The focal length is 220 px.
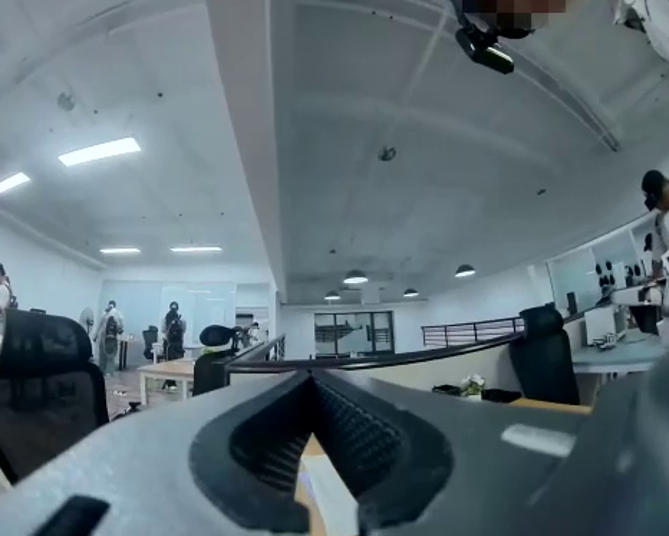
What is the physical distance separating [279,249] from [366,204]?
89.67 inches

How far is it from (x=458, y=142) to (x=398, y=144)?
953mm

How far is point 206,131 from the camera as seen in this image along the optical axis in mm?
2288

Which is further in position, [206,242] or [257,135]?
[206,242]

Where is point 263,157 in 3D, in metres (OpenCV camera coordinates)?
(-0.414, -0.672, 1.168)

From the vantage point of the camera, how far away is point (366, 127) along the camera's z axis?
2543mm

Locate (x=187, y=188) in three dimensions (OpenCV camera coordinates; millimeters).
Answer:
(-2616, -1445, 3215)

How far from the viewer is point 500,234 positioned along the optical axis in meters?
4.825

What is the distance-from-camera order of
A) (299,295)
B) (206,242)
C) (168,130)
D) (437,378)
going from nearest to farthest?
(437,378)
(168,130)
(206,242)
(299,295)

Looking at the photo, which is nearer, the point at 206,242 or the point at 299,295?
the point at 206,242

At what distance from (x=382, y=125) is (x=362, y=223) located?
2.421 metres

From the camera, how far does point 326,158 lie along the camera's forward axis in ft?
9.830

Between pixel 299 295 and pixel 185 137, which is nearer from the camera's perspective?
pixel 185 137

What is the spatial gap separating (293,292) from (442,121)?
6.014m

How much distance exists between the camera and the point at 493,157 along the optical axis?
3.032m

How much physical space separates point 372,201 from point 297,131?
2071 millimetres

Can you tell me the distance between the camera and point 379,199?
4036 mm

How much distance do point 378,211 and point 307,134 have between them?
2352mm

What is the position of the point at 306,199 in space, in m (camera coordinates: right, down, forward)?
(-0.495, -1.266, 3.818)

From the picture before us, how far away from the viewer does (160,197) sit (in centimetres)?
322.6

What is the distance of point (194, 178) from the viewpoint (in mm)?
3042

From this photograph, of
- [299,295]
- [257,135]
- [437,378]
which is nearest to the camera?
[437,378]

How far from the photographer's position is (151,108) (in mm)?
1712
